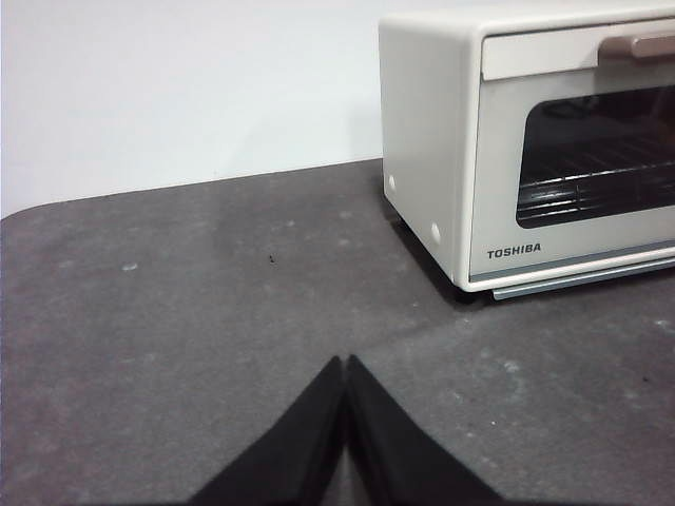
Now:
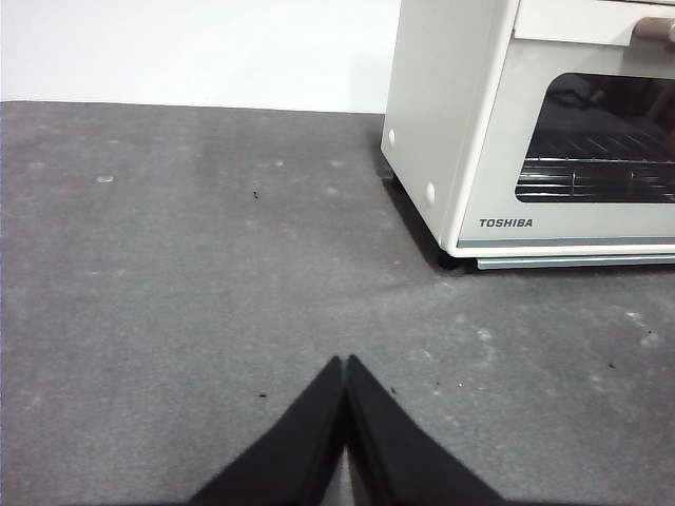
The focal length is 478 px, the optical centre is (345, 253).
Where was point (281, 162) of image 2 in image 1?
[292, 222]
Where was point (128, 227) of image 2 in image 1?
[155, 310]
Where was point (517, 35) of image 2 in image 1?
[486, 77]
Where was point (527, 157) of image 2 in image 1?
[522, 184]
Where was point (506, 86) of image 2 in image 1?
[485, 126]
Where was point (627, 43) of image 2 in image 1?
[595, 64]
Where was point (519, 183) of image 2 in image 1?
[519, 208]
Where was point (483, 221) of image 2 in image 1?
[491, 253]
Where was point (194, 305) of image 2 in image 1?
[223, 378]
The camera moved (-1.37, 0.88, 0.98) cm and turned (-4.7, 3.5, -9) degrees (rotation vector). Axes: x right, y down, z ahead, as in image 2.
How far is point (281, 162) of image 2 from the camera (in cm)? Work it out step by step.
Match in image 1: (292, 222)
Lens distortion: small
With the camera's turn undone = (292, 222) rotated by (4.7, -3.5, 9) degrees = (270, 172)
Shift in x = 270 - 281 = -11 px
Pixels from centre = 270 - 345 = -75 px
Depth = (focal length × move right - pixels from centre × move ahead) / shift = (478 × (-1.37) - (-75) × 0.98) / (-11) = (-654.86 - (-73.5)) / (-11) = -581.36 / (-11) = 52.9 cm
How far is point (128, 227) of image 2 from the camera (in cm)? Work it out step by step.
Match in image 1: (155, 310)
Lens distortion: small
With the camera's turn undone = (155, 310) rotated by (4.7, -3.5, 9) degrees = (118, 238)
Shift in y = 238 - 227 = 11 px
Pixels from centre = 238 - 253 = -15 px
Depth = (focal length × move down - pixels from centre × move ahead) / shift = (478 × 0.88 - (-15) × 0.98) / 11 = (420.64 - (-14.7)) / 11 = 435.34 / 11 = 39.6 cm
